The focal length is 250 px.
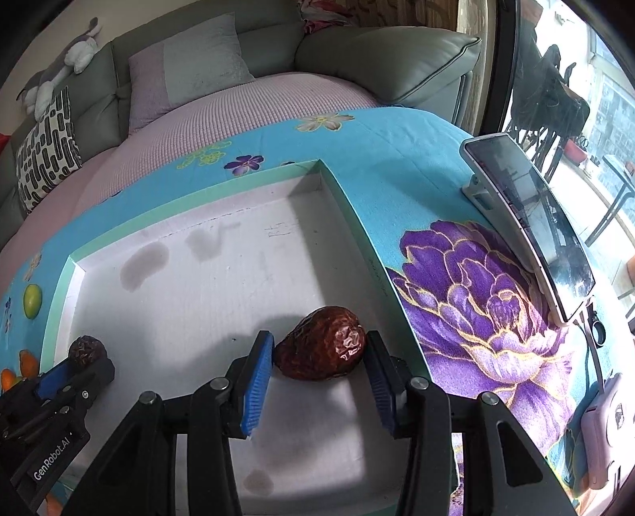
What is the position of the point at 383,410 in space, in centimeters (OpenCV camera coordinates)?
(2.4, 5.4, 7.4)

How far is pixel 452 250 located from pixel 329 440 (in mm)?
141

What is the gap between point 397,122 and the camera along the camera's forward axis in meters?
0.29

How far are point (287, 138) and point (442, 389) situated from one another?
11.67 inches

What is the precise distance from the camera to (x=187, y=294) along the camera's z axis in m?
0.15

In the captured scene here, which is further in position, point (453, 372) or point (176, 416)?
point (453, 372)

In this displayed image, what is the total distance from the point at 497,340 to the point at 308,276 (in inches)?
4.98

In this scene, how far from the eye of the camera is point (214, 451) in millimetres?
44

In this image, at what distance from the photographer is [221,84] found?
0.51 meters

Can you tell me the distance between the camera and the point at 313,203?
7.68 inches

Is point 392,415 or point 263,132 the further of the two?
point 263,132

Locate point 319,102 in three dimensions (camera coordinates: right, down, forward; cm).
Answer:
(0.3, -27.4, 37.3)

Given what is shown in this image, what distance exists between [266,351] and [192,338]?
0.07 meters

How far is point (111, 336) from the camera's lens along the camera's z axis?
0.448 feet

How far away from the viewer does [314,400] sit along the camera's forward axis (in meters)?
0.11

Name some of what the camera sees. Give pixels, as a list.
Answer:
- grey sofa (390, 58)
- tablet (531, 223)

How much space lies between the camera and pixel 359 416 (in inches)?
4.02

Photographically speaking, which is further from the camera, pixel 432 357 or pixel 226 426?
pixel 432 357
